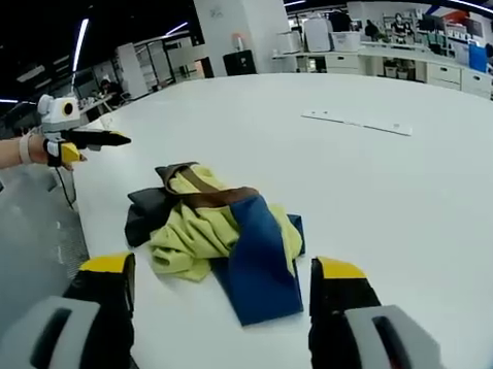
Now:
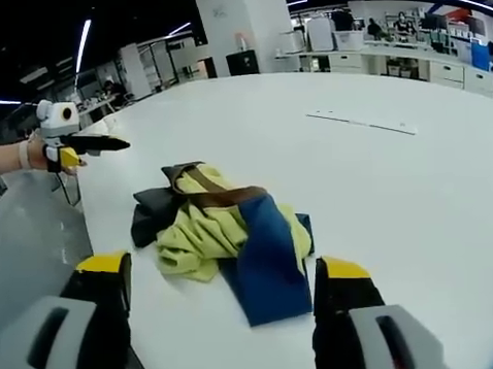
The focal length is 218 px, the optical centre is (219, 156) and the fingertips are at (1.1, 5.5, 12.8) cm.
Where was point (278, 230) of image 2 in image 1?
[269, 230]
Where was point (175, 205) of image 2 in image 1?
[168, 205]
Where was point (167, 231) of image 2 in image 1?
[160, 231]
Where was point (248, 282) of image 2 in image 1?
[238, 282]
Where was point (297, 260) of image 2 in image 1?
[287, 260]
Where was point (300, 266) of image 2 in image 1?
[290, 266]
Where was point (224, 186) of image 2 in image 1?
[216, 186]
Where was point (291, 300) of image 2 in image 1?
[281, 300]
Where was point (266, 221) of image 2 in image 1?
[257, 221]
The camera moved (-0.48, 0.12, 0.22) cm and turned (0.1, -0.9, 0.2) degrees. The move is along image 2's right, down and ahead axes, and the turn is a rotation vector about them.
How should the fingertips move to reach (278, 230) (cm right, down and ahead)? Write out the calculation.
Match in image 1: (269, 230)
Lens distortion: small
Corrected for the turn = (269, 230) rotated by (-0.1, 0.9, -0.2) degrees = (273, 231)
Parallax in x = 273 - 278 = -5 px, too small to triangulate
Estimated depth ≈ 17.5 cm
Right of the camera ≈ 5.0 cm
Down from the camera ≈ 6.3 cm
From the fingertips = (right, down, depth) - fingertips = (5.0, 6.3, 17.5) - (1.1, 5.5, 12.8) = (3.9, 0.8, 4.7) cm
If I closed now, would that point be between the fingertips? no
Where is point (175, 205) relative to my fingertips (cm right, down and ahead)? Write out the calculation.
Match in image 1: (168, 205)
Lens distortion: small
Corrected for the turn = (168, 205) rotated by (-0.1, 0.9, -0.2) degrees = (172, 205)
Parallax in x = 172 - 175 = -3 px, too small to triangulate
Estimated depth ≈ 28.6 cm
Right of the camera ≈ -6.0 cm
Down from the camera ≈ 6.6 cm
From the fingertips = (right, down, depth) - fingertips = (-6.0, 6.6, 28.6) - (1.1, 5.5, 12.8) = (-7.1, 1.1, 15.8) cm
If I closed now, would that point be between the fingertips? no
